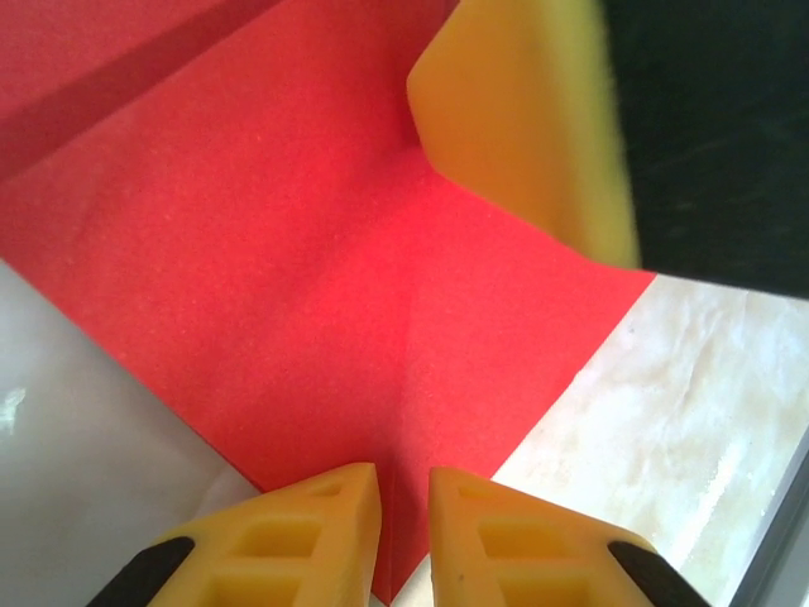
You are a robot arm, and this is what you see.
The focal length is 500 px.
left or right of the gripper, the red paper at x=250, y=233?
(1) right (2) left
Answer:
(2) left
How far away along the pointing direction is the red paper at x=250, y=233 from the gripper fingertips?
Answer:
11 millimetres.
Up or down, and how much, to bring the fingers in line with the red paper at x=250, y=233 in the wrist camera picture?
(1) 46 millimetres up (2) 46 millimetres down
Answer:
(1) 46 millimetres up
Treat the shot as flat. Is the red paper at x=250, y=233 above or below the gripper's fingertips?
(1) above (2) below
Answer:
(1) above
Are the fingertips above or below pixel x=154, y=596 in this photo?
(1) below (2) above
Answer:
(2) above
